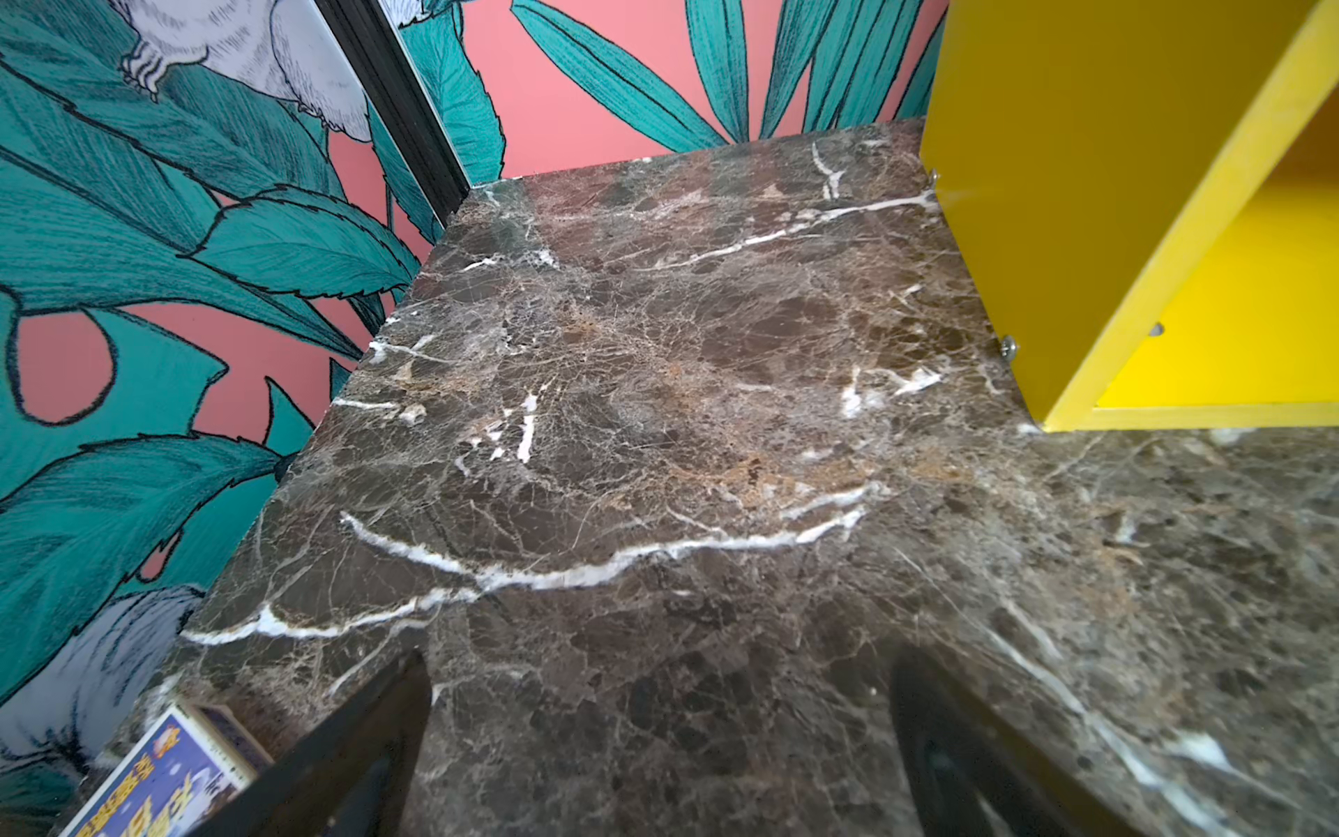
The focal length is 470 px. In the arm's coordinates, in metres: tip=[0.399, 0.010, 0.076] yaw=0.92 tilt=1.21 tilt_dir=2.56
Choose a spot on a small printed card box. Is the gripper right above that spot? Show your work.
Small printed card box: pixel (159, 775)
Spot straight below the gripper: (696, 731)
Gap right in the picture ≈ -0.167 m
Gap up in the picture ≈ -0.008 m
Picture right, in the arm's axes = (cos(yaw), sin(yaw)) = (cos(0.92), sin(0.92)) = (0.606, 0.796)
Picture up, in the arm's axes = (-sin(yaw), cos(yaw)) = (-0.796, 0.606)
Move = gap right × picture right + gap up × picture up = -0.167 × (0.606, 0.796) + (-0.008) × (-0.796, 0.606) = (-0.095, -0.138) m
New position = tip + move = (0.399, 0.010) + (-0.095, -0.138) = (0.304, -0.128) m
Length of the move = √((-0.095)² + (-0.138)²) = 0.168 m
Lined up (within 0.02 m)? 0.168 ≥ 0.02, so no
